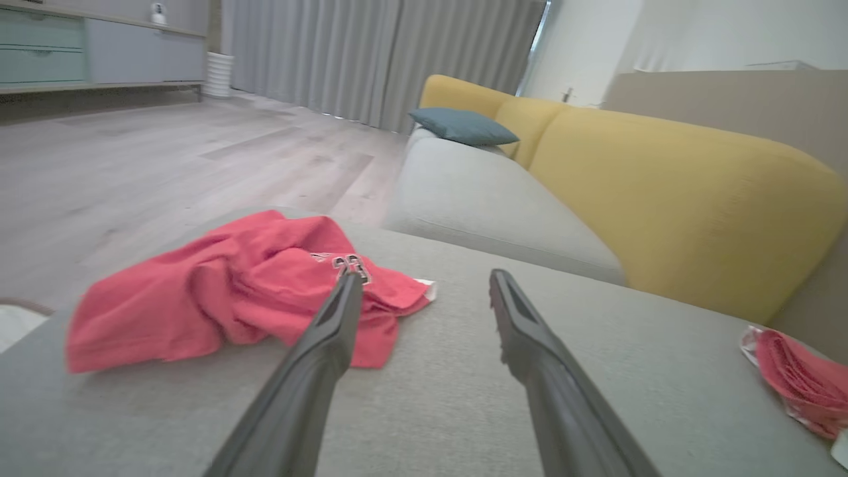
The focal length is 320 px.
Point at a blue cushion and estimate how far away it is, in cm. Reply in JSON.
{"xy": [464, 126], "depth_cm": 169.8}
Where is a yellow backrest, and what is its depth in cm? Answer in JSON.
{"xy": [711, 204], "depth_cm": 62.5}
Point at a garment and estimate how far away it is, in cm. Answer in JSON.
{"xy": [236, 289], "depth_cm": 23.0}
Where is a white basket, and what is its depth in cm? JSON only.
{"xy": [219, 61], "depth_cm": 268.5}
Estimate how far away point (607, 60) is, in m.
1.75
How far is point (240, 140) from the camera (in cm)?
191.0
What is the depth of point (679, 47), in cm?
155.6
